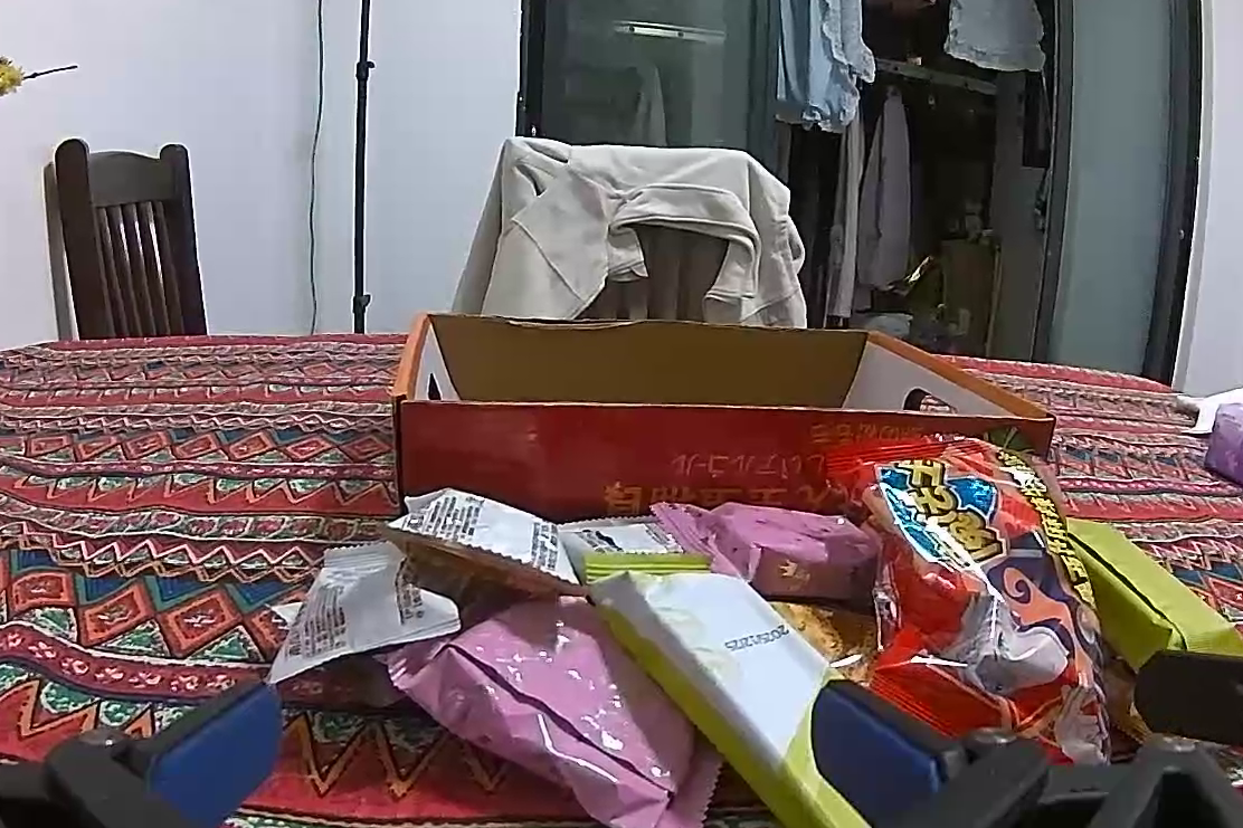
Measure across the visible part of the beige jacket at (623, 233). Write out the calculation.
Real size ≈ 54.3 cm
Opposite edges: (479, 225), (801, 243)
Size in the image = √((801 - 479)² + (243 - 225)²) = 323 px
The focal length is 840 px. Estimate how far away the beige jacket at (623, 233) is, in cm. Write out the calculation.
Depth = focal length · real size / size in the image = 840 · 54.3 / 323 = 141.2 cm
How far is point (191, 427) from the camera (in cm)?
52.5
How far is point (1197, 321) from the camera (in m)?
2.224
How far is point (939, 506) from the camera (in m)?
0.283
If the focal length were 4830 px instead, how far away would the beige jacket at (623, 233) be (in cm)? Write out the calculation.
Depth = focal length · real size / size in the image = 4830 · 54.3 / 323 = 812.0 cm
